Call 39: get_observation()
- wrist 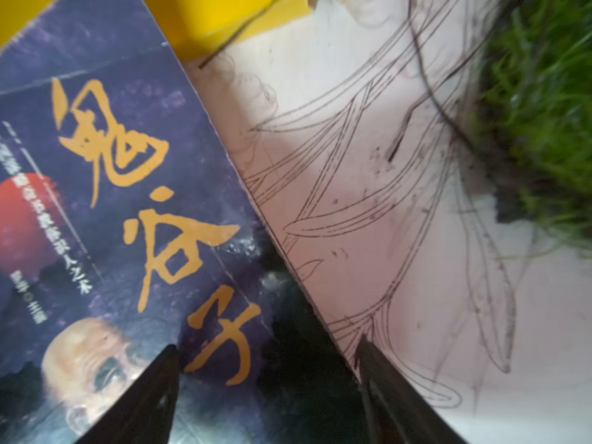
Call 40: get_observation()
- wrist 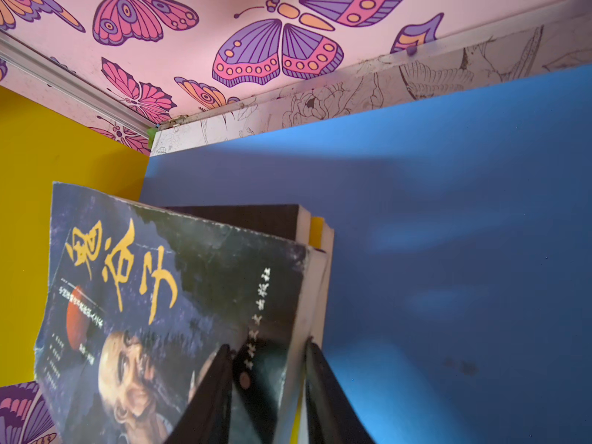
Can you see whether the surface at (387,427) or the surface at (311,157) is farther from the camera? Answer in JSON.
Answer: {"estimate": "surface at (311,157)"}
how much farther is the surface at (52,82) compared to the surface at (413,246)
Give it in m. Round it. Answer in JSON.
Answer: {"estimate_m": 0.33}
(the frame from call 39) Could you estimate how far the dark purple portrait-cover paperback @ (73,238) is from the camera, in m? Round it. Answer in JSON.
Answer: {"estimate_m": 0.09}
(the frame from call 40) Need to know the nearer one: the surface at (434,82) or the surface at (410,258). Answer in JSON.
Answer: {"estimate": "surface at (410,258)"}
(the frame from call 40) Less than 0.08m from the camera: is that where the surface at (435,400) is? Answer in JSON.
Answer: {"estimate": false}
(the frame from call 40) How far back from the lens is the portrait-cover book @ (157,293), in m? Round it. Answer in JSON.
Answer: {"estimate_m": 0.11}
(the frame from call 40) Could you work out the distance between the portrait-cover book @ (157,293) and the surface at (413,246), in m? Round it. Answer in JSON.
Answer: {"estimate_m": 0.12}
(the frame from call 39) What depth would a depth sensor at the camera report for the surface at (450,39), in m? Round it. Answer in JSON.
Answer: {"estimate_m": 0.10}
